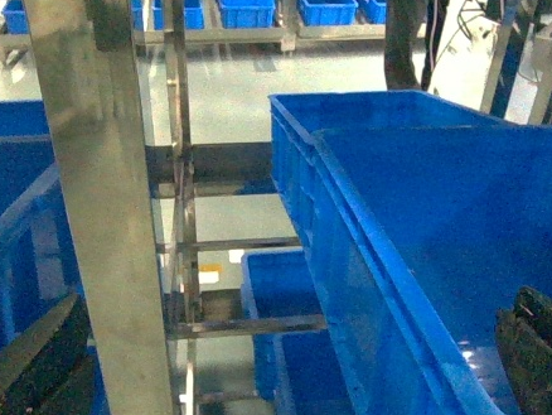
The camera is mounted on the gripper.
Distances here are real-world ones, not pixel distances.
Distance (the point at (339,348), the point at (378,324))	137 mm.
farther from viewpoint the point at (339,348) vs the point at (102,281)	The point at (339,348).
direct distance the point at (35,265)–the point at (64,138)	282 mm.
